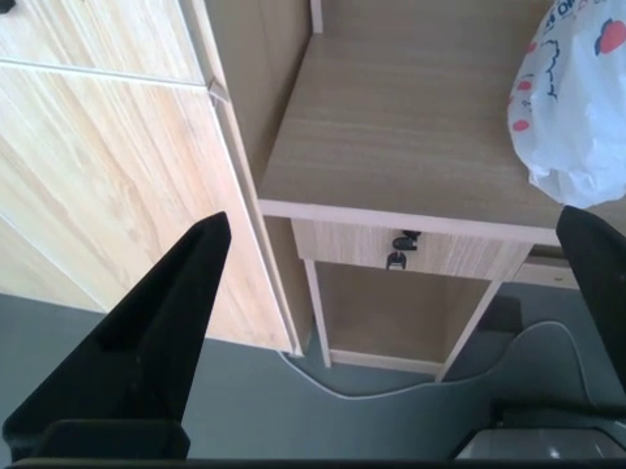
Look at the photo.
Prompt: Could you estimate how far the latch at (399, 250) is from the camera?
Response: 51.9 cm

Prompt: how far away is the bag at (620, 117) from the camera in this shot
Response: 34.4 cm

Prompt: Please report the distance between the lens and pixel (309, 388).
Response: 107.9 cm

Prompt: Identify whichever of pixel (476, 381) and pixel (377, 124) lies farther from the camera.
Response: pixel (476, 381)

Prompt: What's the depth to pixel (523, 189)?
Response: 47.2 cm

Prompt: From where the camera is, is pixel (25, 387) the more distant one compared to pixel (301, 242)?
Response: yes

